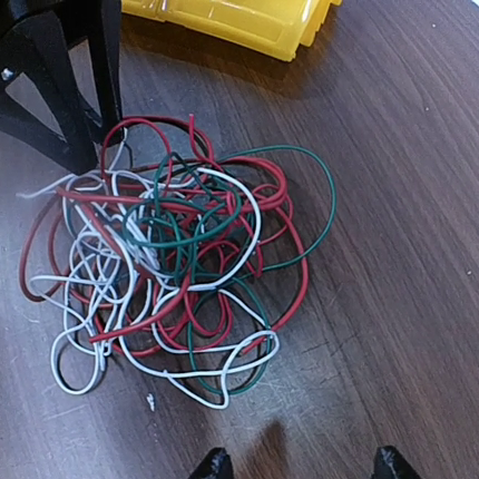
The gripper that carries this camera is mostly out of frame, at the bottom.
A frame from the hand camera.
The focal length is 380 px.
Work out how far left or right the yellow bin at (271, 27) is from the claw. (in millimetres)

22 mm left

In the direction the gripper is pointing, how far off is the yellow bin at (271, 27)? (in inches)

9.0 in

